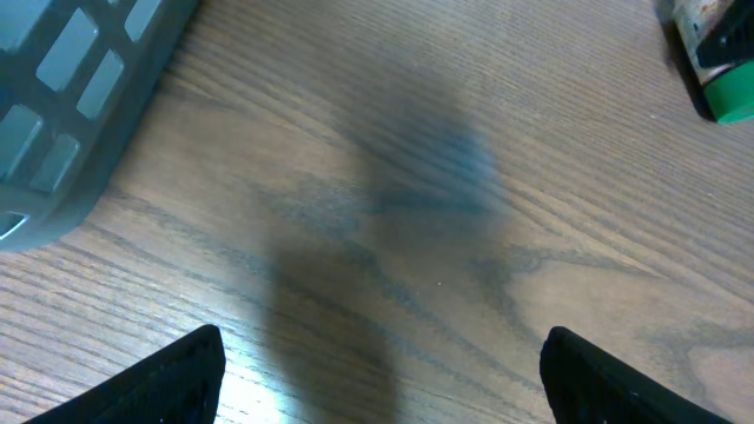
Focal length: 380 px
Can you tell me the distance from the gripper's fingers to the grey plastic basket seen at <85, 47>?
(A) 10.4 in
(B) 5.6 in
B
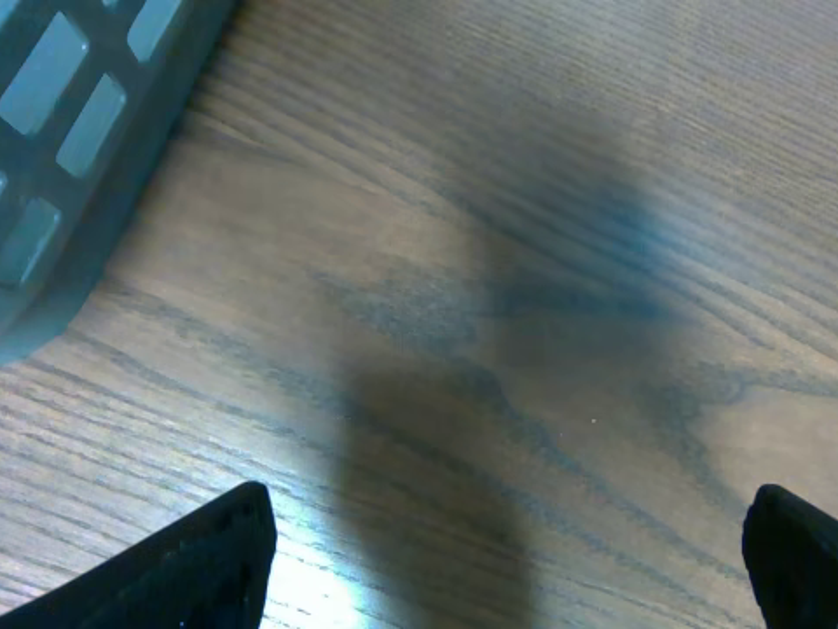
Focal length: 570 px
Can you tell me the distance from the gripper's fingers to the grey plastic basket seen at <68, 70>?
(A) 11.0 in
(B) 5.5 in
B
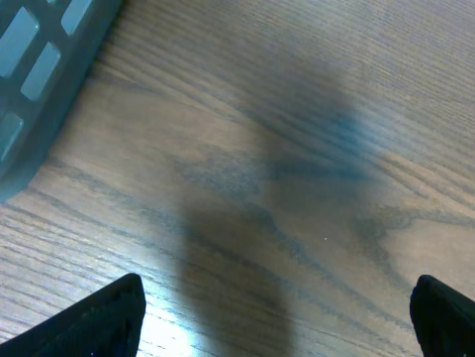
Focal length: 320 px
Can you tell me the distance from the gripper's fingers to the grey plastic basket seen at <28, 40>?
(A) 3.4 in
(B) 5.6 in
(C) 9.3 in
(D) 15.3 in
B
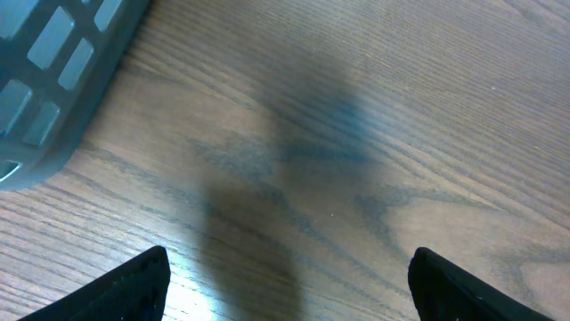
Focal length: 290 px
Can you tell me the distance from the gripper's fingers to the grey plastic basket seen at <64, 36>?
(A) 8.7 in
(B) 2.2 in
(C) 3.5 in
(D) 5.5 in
D
